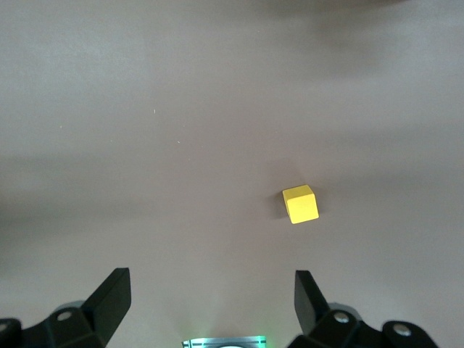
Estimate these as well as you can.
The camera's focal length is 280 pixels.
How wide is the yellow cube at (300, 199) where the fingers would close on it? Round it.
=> 2 inches.
